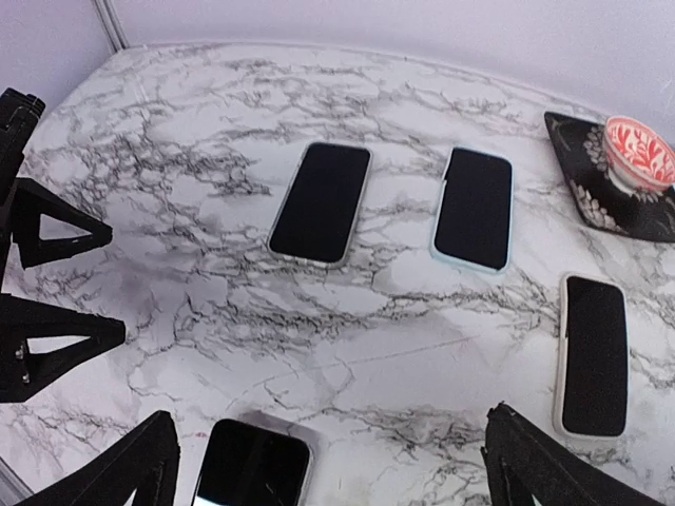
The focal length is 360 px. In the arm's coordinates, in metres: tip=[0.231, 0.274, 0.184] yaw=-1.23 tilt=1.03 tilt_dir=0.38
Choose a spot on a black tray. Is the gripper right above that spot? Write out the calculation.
Black tray: at (643, 215)
Spot straight below the gripper: (348, 451)
Error right in the image ≈ 0.363 m
Error up in the image ≈ 0.196 m
Image right, in the arm's axes = (cos(yaw), sin(yaw)) = (cos(-1.23), sin(-1.23)) = (0.334, -0.942)
Image up, in the arm's axes = (-sin(yaw), cos(yaw)) = (0.942, 0.334)
Move = error right × image right + error up × image up = 0.363 × (0.334, -0.942) + 0.196 × (0.942, 0.334) = (0.306, -0.276) m
New position = tip + move = (0.231, 0.274) + (0.306, -0.276) = (0.537, -0.002) m
Distance to move = √(0.306² + (-0.276)²) = 0.412 m
Lined up (within 0.02 m)? 0.412 ≥ 0.02, so no
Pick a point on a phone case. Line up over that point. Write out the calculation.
Phone case: at (561, 378)
Spot straight below the gripper: (348, 451)
Error right in the image ≈ 0.177 m
Error up in the image ≈ 0.035 m
Image right, in the arm's axes = (cos(yaw), sin(yaw)) = (cos(-1.23), sin(-1.23)) = (0.334, -0.942)
Image up, in the arm's axes = (-sin(yaw), cos(yaw)) = (0.942, 0.334)
Move = error right × image right + error up × image up = 0.177 × (0.334, -0.942) + 0.035 × (0.942, 0.334) = (0.092, -0.155) m
New position = tip + move = (0.231, 0.274) + (0.092, -0.155) = (0.323, 0.119) m
Distance to move = √(0.092² + (-0.155)²) = 0.180 m
Lined up before the move (within 0.02 m)? 0.180 ≥ 0.02, so no
